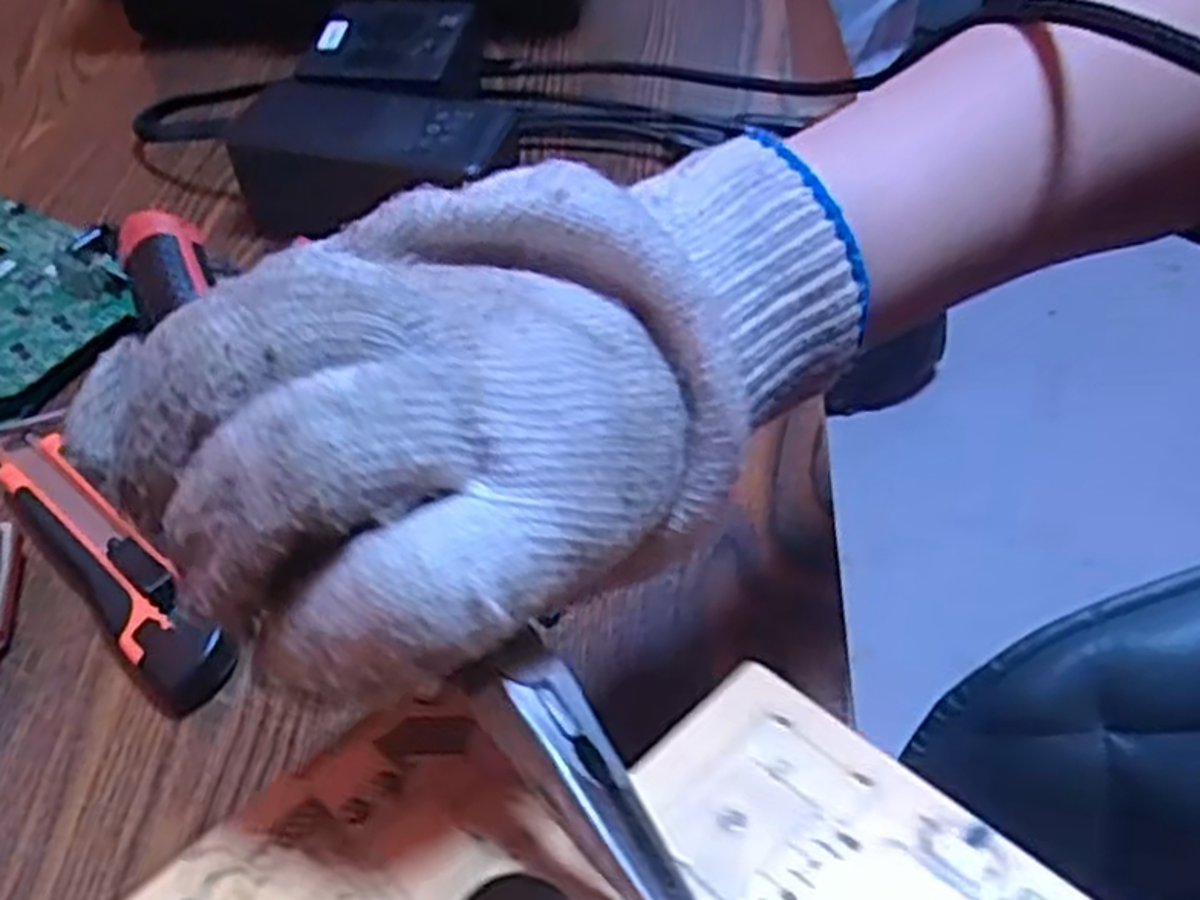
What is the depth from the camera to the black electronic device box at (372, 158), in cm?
50.2
